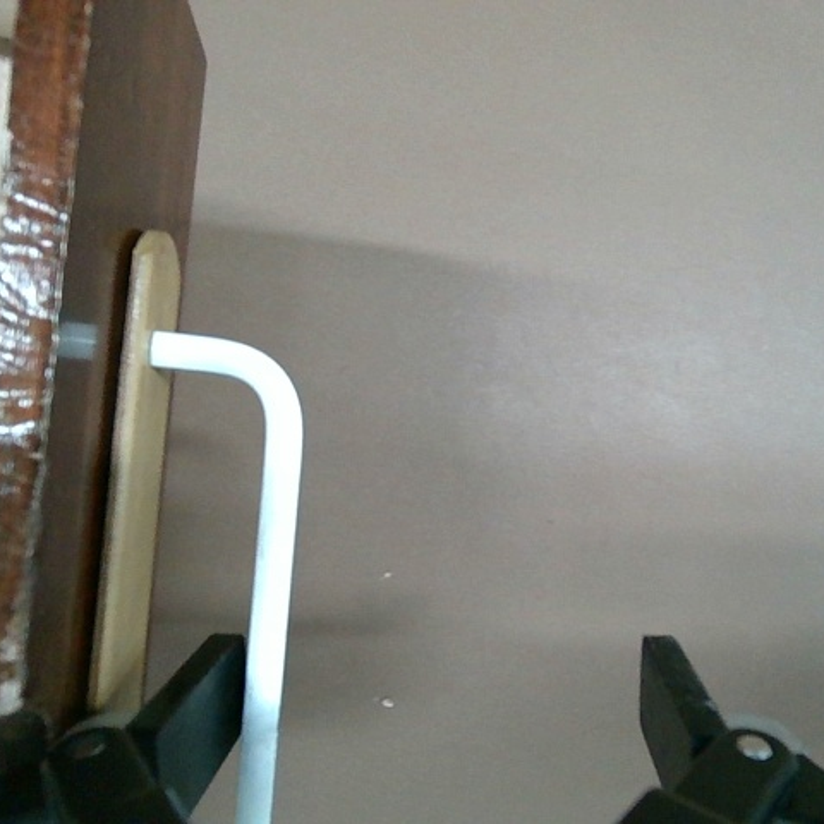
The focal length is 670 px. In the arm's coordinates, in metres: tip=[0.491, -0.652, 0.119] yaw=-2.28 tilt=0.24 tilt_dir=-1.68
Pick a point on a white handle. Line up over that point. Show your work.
White handle: at (175, 351)
Where the gripper would land: (407, 578)
Error right in the picture ~ -0.057 m
Error up in the picture ~ 0.076 m
Picture right, in the arm's axes = (cos(yaw), sin(yaw)) = (cos(-2.28), sin(-2.28)) = (-0.651, -0.759)
Picture up, in the arm's axes = (-sin(yaw), cos(yaw)) = (0.759, -0.651)
Move = error right * picture right + error up * picture up = -0.057 * (-0.651, -0.759) + 0.076 * (0.759, -0.651) = (0.095, -0.006) m
New position = tip + move = (0.491, -0.652) + (0.095, -0.006) = (0.586, -0.658) m
Distance to move = sqrt(0.095**2 + (-0.006)**2) = 0.095 m
Lined up already (within 0.02 m)? 0.095 >= 0.02, so no
